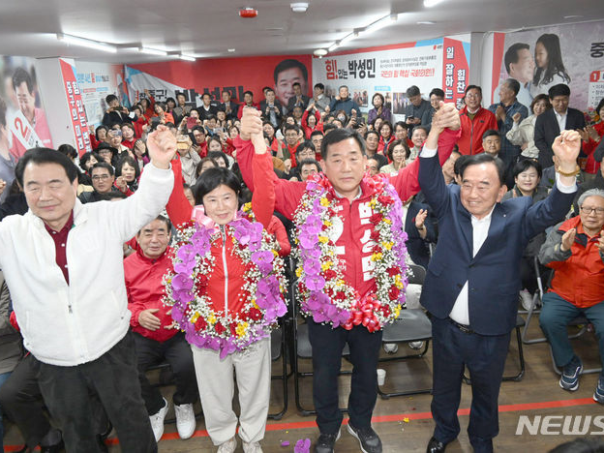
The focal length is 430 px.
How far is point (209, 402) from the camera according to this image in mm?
2697

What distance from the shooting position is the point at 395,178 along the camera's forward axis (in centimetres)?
274

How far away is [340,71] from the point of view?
1490cm

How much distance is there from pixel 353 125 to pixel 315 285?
7.07m

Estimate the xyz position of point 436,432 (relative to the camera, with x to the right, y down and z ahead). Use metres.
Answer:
(0.87, 1.34, 2.79)

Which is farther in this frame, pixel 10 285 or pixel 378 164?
pixel 378 164

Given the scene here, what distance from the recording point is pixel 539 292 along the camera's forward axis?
13.0 ft

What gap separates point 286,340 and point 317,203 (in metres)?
1.66

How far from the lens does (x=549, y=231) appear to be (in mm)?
4059

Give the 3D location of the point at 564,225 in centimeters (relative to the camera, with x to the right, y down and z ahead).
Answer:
(225, -1, 365)

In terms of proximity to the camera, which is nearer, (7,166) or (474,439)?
(474,439)

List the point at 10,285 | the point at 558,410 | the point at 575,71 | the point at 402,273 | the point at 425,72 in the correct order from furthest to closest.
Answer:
the point at 425,72 → the point at 575,71 → the point at 558,410 → the point at 402,273 → the point at 10,285

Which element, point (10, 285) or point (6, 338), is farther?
point (6, 338)

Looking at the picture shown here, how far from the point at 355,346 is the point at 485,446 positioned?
1.02 m

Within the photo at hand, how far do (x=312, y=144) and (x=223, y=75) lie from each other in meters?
12.2

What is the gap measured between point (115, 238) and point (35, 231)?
0.34 metres

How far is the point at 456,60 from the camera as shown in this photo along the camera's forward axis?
9502 mm

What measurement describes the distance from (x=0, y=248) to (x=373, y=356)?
2048mm

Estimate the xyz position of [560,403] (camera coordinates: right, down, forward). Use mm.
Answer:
(1964, 1339, 3229)

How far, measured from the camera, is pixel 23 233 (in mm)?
2039

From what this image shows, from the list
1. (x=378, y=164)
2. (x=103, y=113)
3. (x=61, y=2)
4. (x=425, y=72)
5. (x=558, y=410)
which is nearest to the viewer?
(x=558, y=410)

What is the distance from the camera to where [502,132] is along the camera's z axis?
7136mm

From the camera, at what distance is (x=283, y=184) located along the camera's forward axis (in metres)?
2.73
